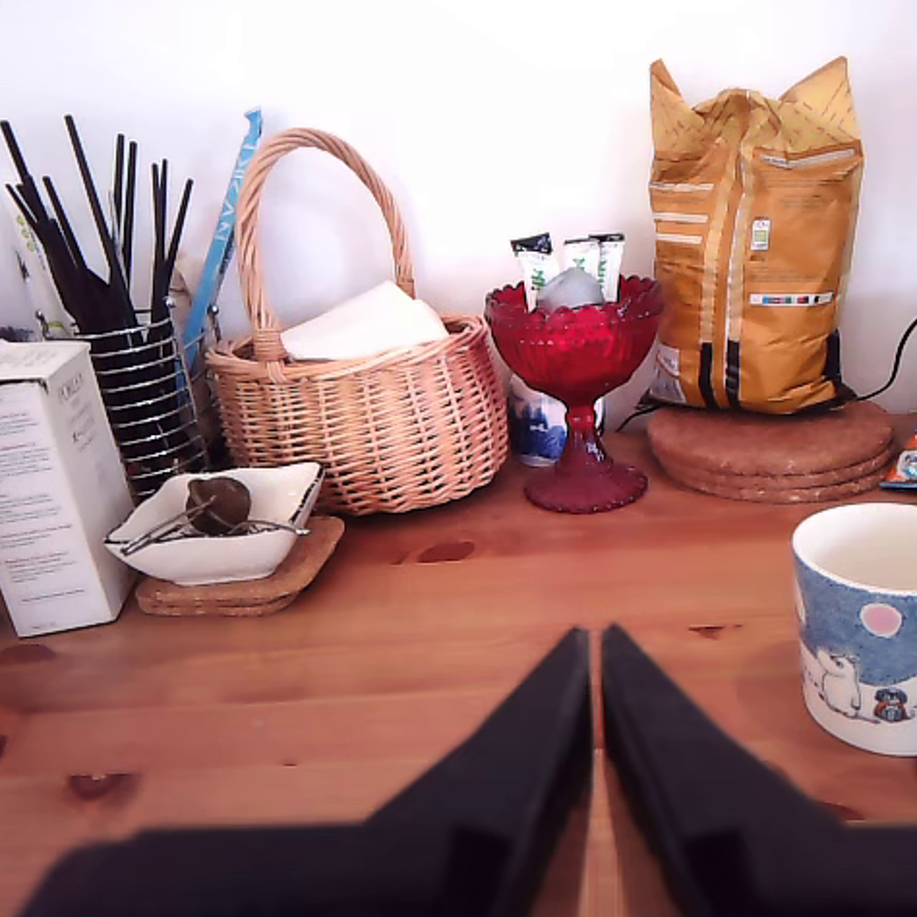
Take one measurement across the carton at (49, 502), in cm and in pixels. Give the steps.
Actual size ≈ 16.8 cm
Edges: (3, 344), (85, 626)
Size in pixels = √((85 − 3)² + (626 − 344)²) = 294 px
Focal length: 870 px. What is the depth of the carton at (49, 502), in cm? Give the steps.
Distance from the camera = focal length × actual size / size in pixels = 870 × 16.8 / 294 = 49.7 cm
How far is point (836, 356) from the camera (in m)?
0.669
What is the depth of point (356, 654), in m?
0.466
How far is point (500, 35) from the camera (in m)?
0.661
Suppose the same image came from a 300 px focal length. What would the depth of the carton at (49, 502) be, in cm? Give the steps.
Distance from the camera = focal length × actual size / size in pixels = 300 × 16.8 / 294 = 17.1 cm
